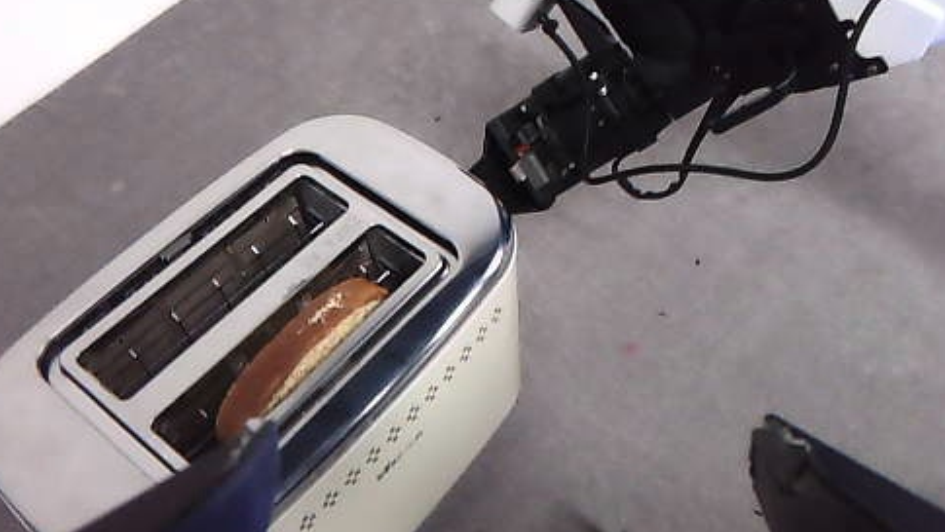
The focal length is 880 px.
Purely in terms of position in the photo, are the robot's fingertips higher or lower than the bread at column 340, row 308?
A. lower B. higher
A.

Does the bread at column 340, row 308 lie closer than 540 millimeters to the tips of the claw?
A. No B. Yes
B.

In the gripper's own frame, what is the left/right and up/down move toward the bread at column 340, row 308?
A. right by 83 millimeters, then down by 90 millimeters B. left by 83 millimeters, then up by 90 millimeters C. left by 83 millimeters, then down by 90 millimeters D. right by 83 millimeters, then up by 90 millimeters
C.

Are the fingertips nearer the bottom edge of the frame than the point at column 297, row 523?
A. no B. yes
A.

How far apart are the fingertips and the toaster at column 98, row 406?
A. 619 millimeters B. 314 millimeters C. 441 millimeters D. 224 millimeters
B.

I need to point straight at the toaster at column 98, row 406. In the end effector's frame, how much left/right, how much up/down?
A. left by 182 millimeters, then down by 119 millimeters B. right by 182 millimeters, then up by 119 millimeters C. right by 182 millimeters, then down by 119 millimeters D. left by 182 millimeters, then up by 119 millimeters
A.

